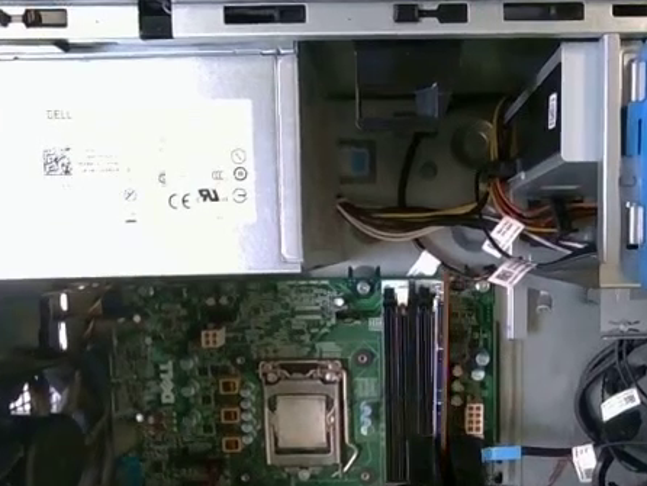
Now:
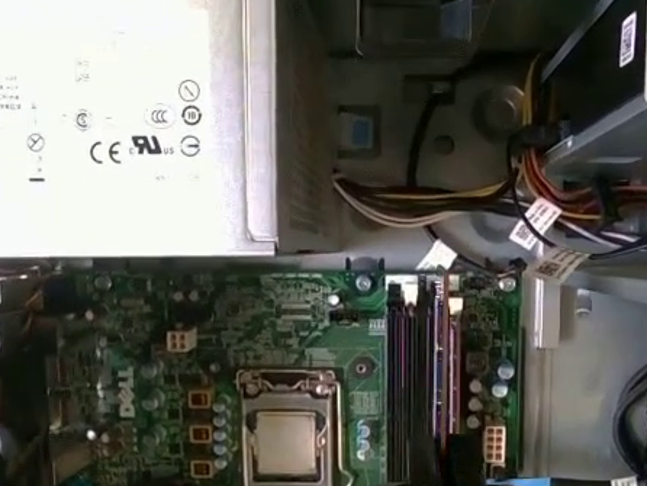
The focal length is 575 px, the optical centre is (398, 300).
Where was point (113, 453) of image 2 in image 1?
[157, 433]
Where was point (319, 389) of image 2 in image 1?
[328, 376]
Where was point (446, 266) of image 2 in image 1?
[431, 272]
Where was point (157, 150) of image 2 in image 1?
[216, 198]
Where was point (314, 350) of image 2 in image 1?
[323, 344]
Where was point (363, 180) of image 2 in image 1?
[362, 203]
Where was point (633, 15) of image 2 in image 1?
[554, 94]
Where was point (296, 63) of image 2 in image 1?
[311, 126]
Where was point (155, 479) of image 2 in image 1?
[192, 454]
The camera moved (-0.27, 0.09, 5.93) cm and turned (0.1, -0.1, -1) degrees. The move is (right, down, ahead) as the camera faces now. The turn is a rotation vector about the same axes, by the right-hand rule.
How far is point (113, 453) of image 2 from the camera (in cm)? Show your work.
Match in image 1: (157, 433)
Lens distortion: small
Without the rotation = (157, 433) rotated by (-0.1, 0.1, 1) degrees = (156, 430)
Disparity in x = 156 - 113 = 43 px
Pixels from centre = 156 - 398 = -242 px
Depth = (focal length · move right - pixels from centre · move ahead) / disparity = (575 · (-0.27) - (-242) · 5.93) / 43 = (-155.25 - (-1435.06)) / 43 = 1279.81 / 43 = 29.8 cm
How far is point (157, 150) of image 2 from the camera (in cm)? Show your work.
Match in image 1: (216, 198)
Lens distortion: small
Without the rotation = (216, 198) rotated by (-0.1, 0.1, 1) degrees = (219, 196)
Disparity in x = 219 - 157 = 62 px
Pixels from centre = 219 - 398 = -179 px
Depth = (focal length · move right - pixels from centre · move ahead) / disparity = (575 · (-0.27) - (-179) · 5.93) / 62 = (-155.25 - (-1061.47)) / 62 = 906.22 / 62 = 14.6 cm
